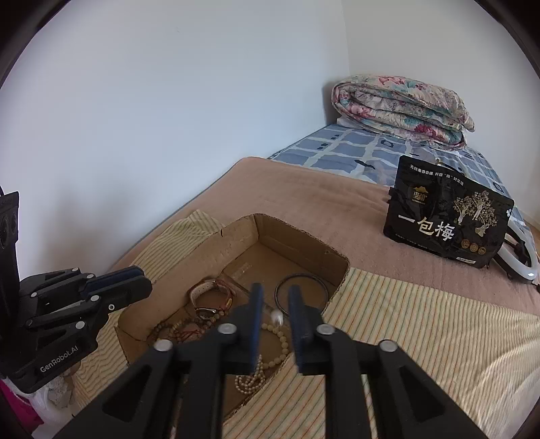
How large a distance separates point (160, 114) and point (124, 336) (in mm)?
415

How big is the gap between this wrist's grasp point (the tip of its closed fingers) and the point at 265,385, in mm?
89

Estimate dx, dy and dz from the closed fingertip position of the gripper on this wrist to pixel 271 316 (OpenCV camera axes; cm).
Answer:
(-0.1, 6.5, 11.5)

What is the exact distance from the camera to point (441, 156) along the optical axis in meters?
0.64

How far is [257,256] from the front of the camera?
12.53 inches

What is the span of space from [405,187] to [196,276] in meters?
0.34

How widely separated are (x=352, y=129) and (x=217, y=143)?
0.74m

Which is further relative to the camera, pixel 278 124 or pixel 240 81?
pixel 278 124

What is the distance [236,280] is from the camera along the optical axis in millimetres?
288

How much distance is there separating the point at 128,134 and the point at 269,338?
0.43 meters

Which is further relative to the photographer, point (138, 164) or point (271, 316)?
point (138, 164)

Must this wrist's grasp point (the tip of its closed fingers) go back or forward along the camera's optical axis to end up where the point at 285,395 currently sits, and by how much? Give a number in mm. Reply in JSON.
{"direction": "forward", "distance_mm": 45}

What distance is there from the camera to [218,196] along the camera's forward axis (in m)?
0.48

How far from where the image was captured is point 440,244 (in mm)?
267

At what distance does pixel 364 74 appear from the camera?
0.71 metres

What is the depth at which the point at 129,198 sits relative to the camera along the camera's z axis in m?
0.36

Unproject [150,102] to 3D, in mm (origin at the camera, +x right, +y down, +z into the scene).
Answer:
(-249, -271, 308)

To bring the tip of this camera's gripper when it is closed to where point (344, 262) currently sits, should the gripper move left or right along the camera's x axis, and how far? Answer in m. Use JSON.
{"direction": "right", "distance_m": 0.084}

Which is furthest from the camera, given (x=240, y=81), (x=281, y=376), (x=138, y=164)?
(x=240, y=81)

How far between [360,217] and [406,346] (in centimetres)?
25.4

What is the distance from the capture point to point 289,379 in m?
0.19

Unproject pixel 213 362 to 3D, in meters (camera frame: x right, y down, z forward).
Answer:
(-0.019, 0.043, 0.058)

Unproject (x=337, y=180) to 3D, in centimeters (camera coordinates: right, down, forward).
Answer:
(16.0, -13.3, 47.7)

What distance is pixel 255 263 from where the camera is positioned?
30.9cm

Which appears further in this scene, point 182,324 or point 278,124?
point 278,124

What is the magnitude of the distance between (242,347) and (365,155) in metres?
0.71

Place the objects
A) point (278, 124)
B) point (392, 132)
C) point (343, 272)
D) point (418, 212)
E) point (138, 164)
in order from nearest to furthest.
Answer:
point (343, 272), point (418, 212), point (138, 164), point (278, 124), point (392, 132)
